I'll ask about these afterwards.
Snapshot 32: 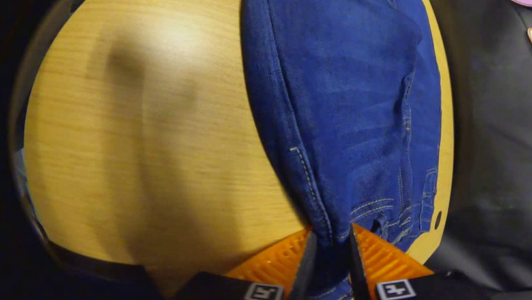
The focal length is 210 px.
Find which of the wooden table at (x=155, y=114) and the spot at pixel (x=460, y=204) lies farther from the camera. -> It would be the spot at pixel (x=460, y=204).
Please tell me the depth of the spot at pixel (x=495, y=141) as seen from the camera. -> Roughly 313 millimeters.
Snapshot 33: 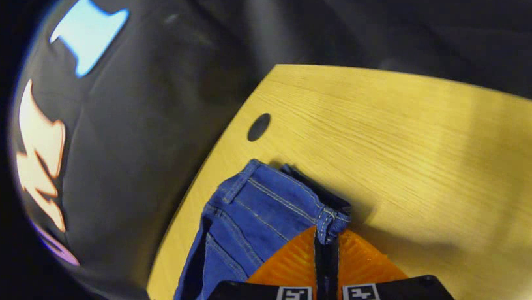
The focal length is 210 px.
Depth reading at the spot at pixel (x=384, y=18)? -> The spot at pixel (x=384, y=18) sits about 350 millimeters away.
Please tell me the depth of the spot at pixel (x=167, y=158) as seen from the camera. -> 462 millimeters.
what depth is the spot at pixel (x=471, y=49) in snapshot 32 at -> That's 358 millimeters.
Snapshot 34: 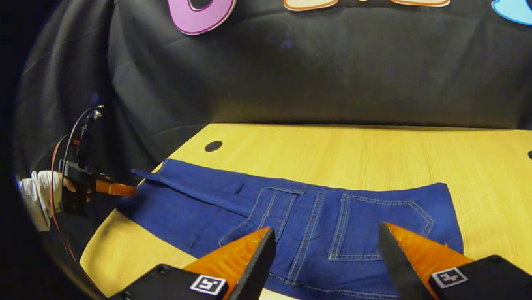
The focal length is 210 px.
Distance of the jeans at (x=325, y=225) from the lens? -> Depth: 278 millimeters.
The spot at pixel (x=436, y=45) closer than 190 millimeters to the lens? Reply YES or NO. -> NO.
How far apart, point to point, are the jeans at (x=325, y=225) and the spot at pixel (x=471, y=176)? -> Estimated: 321 millimeters.
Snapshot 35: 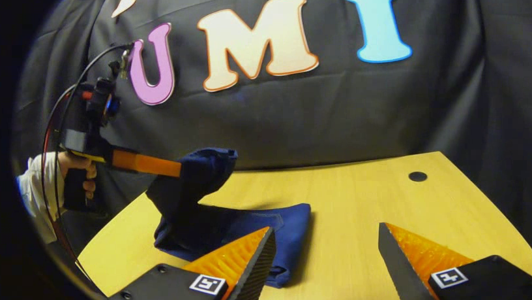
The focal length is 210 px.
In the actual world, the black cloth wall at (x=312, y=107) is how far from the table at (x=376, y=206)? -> Around 387 millimeters, point to point.
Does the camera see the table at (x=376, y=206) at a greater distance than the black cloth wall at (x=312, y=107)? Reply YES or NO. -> NO.
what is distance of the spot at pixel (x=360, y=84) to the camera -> That's 561 millimeters.
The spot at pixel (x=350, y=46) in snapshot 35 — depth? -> About 518 millimeters from the camera.
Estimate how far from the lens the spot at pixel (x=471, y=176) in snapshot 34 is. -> Approximately 262 millimeters.
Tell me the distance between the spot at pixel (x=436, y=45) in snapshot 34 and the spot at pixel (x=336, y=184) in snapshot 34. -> Looks like 425 millimeters.
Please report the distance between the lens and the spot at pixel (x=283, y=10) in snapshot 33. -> The spot at pixel (x=283, y=10) in snapshot 33 sits about 432 millimeters away.
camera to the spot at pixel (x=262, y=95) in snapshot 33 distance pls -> 434 millimeters from the camera.
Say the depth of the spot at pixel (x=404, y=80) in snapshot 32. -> Its depth is about 170 millimeters.
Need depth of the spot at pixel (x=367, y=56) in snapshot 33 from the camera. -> Its depth is about 473 millimeters.
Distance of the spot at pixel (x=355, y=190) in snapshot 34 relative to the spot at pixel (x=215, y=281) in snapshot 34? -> Roughly 312 millimeters.
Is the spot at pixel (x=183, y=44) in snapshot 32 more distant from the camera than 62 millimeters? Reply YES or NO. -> YES.
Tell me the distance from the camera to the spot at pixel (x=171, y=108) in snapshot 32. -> The camera is 81 millimeters from the spot at pixel (x=171, y=108) in snapshot 32.
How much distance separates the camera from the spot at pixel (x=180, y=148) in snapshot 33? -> That's 469 millimeters.
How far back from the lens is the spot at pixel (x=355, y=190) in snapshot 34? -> I'd estimate 334 millimeters.
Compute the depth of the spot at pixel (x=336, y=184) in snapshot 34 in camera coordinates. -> The camera is 379 millimeters from the spot at pixel (x=336, y=184) in snapshot 34.
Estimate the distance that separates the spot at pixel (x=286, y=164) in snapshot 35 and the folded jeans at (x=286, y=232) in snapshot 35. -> Approximately 374 millimeters.
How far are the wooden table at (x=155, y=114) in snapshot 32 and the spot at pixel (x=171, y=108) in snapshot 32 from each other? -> About 8 millimeters apart.
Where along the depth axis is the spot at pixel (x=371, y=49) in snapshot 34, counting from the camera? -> Close to 384 millimeters.
